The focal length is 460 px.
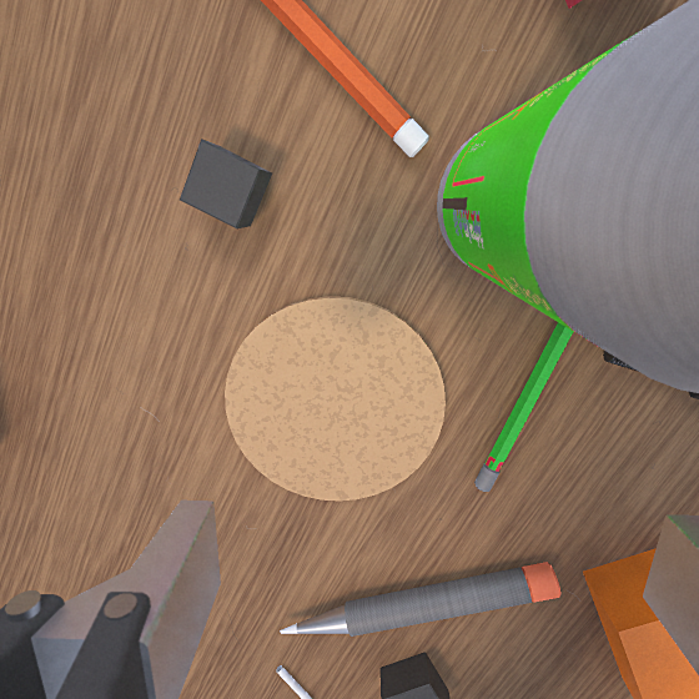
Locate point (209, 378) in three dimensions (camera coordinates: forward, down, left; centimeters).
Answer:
(21.5, 1.4, 6.5)

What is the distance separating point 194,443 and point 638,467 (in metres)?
0.215

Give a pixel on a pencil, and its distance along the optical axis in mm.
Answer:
[523, 407], 206 mm

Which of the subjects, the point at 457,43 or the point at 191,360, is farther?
the point at 191,360

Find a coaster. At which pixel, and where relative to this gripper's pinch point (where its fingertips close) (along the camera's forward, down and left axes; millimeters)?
(335, 398), offset (108, -23, 26)

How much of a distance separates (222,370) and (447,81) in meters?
0.151

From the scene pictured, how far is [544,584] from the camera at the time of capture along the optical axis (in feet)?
0.743

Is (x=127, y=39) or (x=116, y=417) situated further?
(x=116, y=417)

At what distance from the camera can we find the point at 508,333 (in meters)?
0.204

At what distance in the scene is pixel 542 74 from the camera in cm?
17.4

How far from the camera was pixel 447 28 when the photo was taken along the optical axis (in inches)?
6.70

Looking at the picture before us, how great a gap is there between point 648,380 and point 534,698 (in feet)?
0.658

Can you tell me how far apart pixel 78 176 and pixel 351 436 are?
161 mm

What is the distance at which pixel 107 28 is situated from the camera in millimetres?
174

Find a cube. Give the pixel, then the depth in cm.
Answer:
(225, 185), 16.7 cm

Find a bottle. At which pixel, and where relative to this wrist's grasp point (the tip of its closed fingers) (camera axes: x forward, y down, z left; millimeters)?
(597, 201), offset (-41, -65, -15)

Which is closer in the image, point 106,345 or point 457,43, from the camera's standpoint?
point 457,43

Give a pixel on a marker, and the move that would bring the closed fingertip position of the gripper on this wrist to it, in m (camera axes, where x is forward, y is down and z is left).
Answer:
(436,602), offset (0.129, 0.082, -0.025)

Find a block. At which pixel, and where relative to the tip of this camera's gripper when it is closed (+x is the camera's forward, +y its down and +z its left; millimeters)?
[412, 679], offset (146, 133, -15)

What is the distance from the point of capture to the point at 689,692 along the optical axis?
0.217 metres

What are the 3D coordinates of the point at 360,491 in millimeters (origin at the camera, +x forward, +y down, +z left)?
(226, 69, -5)

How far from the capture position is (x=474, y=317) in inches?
7.98

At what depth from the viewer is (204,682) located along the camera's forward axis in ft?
0.899
